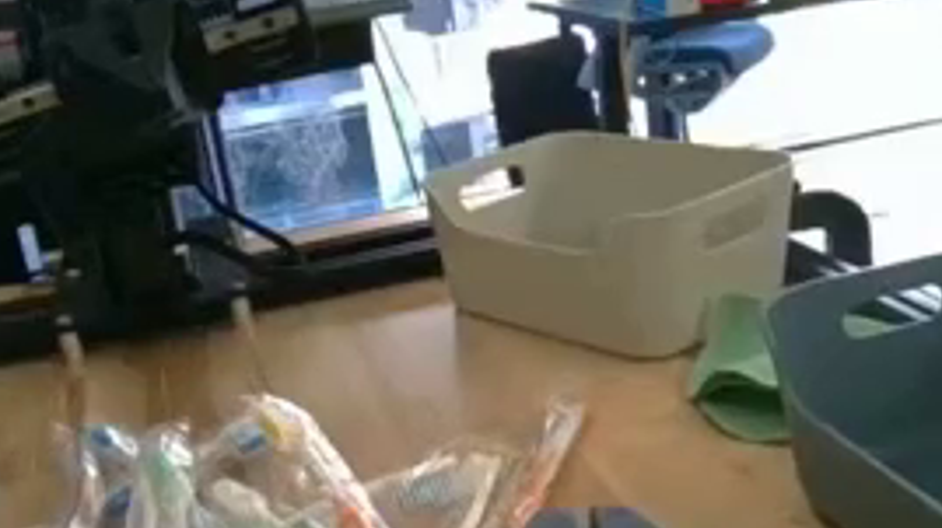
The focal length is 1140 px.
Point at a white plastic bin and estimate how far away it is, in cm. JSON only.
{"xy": [635, 229], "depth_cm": 56.4}
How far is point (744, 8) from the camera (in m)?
2.42
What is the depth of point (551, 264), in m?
0.61
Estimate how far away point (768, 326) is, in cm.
42.8
